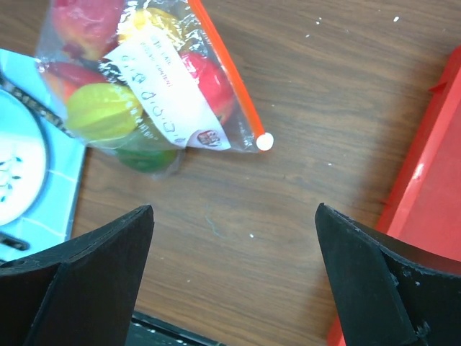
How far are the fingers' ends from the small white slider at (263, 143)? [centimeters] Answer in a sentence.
Measured at the fingertips, my distance to the small white slider at (263, 143) is 14.3 centimeters.

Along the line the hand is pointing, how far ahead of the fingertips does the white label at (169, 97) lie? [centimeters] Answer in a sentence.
Along where the gripper points, the separation between its tips and the white label at (169, 97) is 13.2 centimeters.

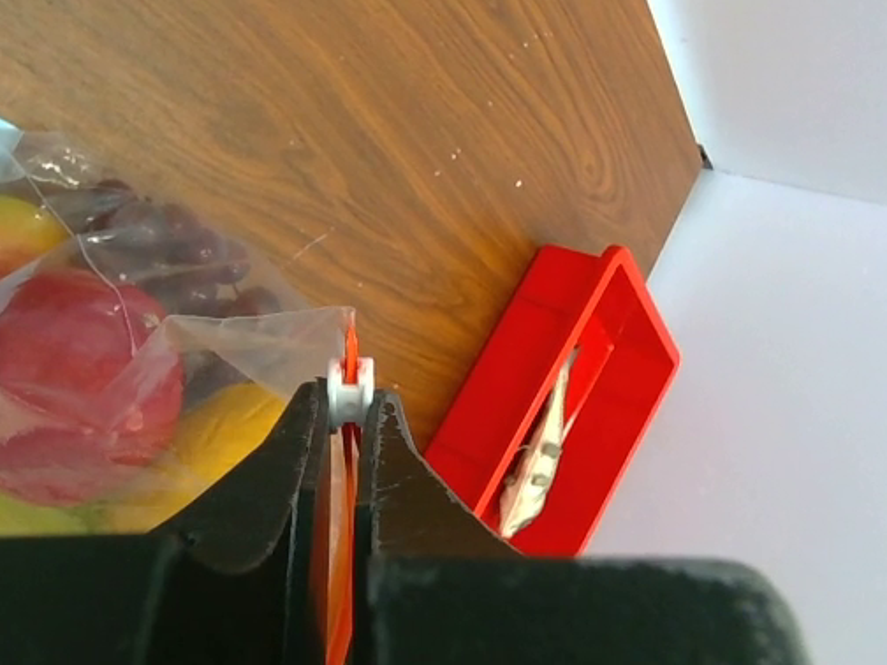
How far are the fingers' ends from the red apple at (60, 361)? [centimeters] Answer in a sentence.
Measured at the fingertips, my distance to the red apple at (60, 361) is 10.4 centimeters.

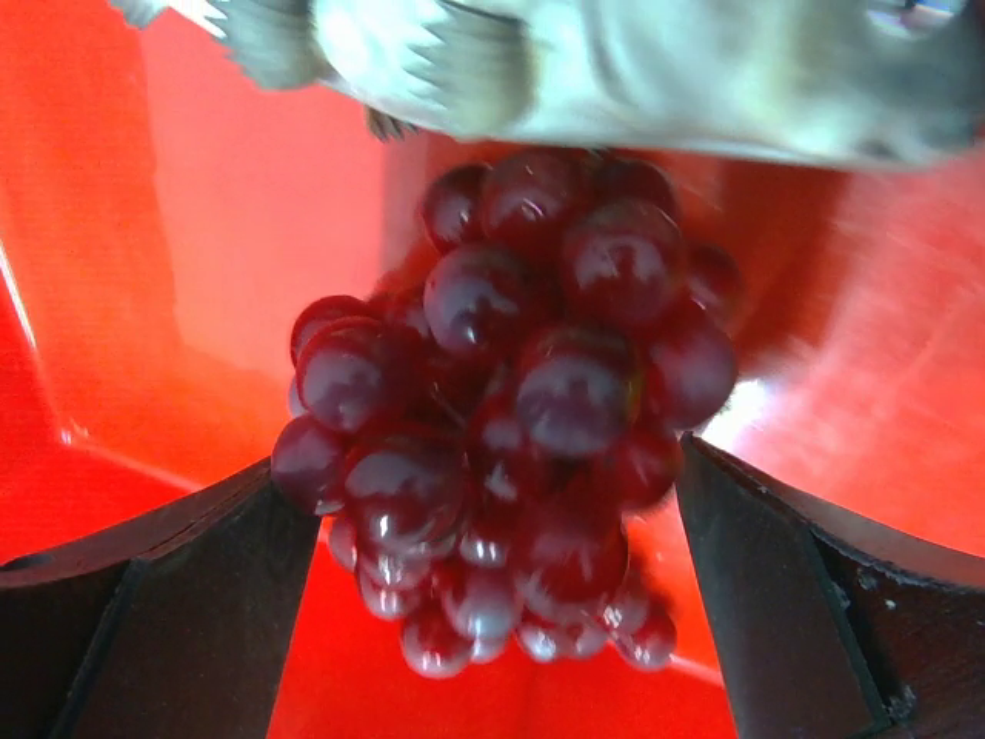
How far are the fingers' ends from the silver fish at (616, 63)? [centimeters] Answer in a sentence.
Measured at the fingertips, my distance to the silver fish at (616, 63) is 9.4 centimeters.

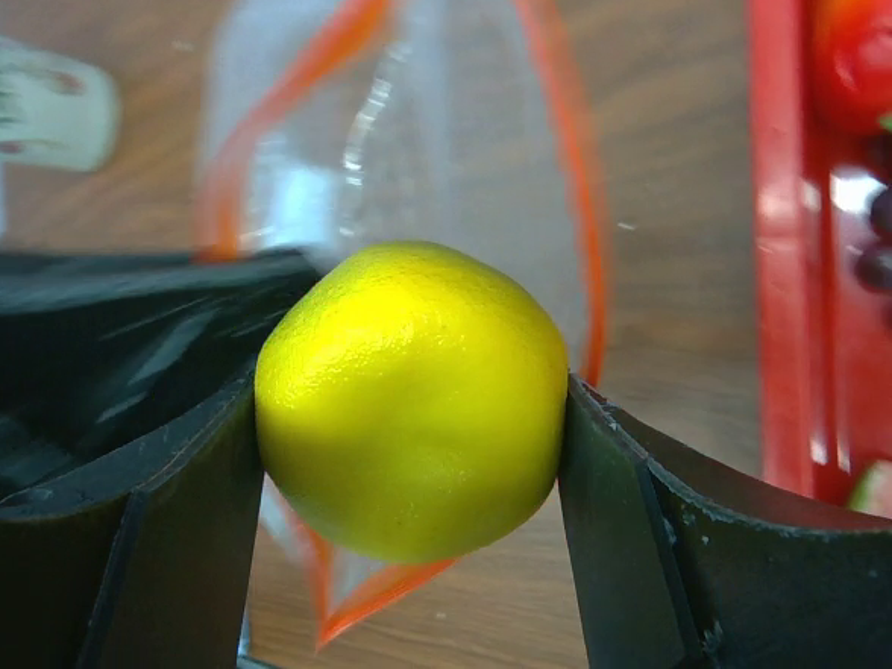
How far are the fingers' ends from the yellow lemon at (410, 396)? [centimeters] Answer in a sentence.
Measured at the fingertips, my distance to the yellow lemon at (410, 396) is 3.6 centimeters.

